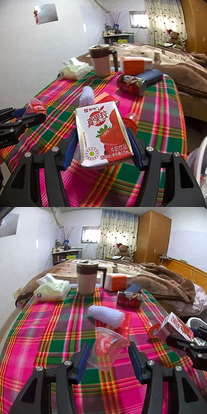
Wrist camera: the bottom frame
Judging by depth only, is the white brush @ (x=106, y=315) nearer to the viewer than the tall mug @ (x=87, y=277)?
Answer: Yes.
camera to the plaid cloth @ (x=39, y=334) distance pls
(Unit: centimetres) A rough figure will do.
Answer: 22 centimetres.
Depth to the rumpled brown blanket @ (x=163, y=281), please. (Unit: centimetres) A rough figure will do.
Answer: 72 centimetres.
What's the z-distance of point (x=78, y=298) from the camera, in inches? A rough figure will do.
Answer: 15 inches.
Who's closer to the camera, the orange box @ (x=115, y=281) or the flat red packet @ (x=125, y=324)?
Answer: The flat red packet.
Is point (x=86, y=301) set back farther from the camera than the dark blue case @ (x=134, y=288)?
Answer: No.
